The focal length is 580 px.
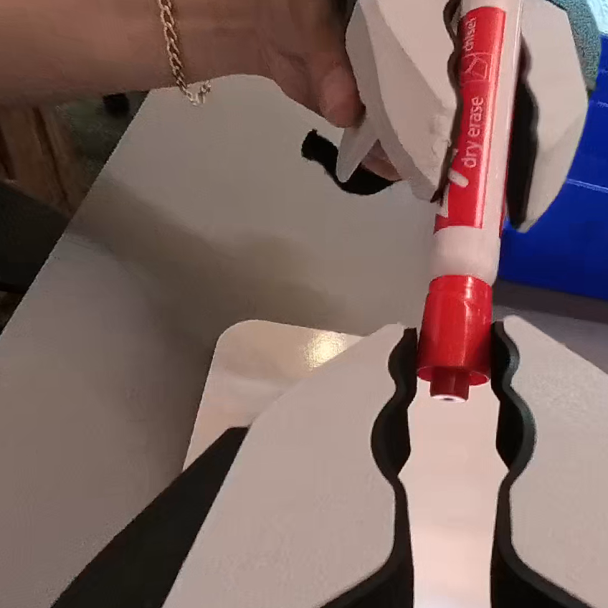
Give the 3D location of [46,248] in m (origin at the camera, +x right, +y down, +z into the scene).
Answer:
(-0.163, -0.034, 0.453)

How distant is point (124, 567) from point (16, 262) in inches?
15.82

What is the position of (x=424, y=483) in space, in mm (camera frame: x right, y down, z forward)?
(65, 96, 295)

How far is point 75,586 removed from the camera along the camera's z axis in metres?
0.075

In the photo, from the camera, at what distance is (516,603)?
2.53 inches

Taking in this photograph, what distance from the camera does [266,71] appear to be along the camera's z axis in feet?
0.935

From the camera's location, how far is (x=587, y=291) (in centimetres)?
39.3

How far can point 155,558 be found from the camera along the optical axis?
0.077m

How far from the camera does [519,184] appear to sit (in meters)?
0.148

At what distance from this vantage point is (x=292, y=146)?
469 millimetres

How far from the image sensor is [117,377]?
0.327m

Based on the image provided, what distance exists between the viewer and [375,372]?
107 millimetres

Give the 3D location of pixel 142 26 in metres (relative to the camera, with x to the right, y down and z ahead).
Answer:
(-0.067, -0.124, 0.306)
